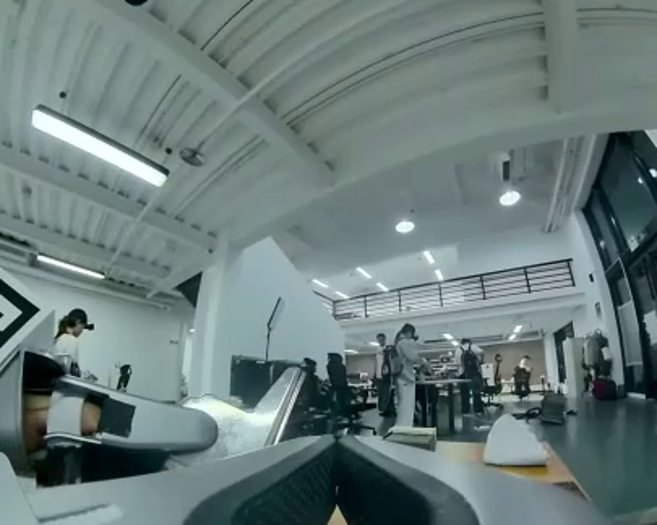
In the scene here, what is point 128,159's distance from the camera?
5.138 ft

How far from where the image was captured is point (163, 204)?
2571 mm

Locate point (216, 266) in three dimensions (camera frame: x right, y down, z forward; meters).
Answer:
(-1.341, 0.015, 2.853)

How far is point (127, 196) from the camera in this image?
2.385m

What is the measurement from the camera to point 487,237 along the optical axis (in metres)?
6.711

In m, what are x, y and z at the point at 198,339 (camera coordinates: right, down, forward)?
(-1.725, 0.951, 2.919)

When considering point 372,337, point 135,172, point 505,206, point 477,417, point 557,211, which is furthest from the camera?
point 372,337

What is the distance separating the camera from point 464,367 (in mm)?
3859

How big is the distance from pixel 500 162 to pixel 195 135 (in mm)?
5069

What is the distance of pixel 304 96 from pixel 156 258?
3609 mm

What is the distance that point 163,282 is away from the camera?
4009 mm

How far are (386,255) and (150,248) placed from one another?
6546mm

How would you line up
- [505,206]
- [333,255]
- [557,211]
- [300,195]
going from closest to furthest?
1. [300,195]
2. [557,211]
3. [505,206]
4. [333,255]

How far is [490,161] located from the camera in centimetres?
480.9

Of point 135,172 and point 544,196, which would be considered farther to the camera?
point 544,196

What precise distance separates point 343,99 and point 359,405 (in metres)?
3.231

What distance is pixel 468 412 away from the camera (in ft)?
11.961

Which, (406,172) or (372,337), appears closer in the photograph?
(406,172)

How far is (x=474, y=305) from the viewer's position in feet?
19.465

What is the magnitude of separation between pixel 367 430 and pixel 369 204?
555.7 centimetres

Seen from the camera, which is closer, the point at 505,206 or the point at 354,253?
the point at 505,206

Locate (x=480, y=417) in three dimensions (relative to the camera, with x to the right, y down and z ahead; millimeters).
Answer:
(2683, 2573, 3259)

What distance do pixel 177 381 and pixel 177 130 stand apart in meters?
5.411
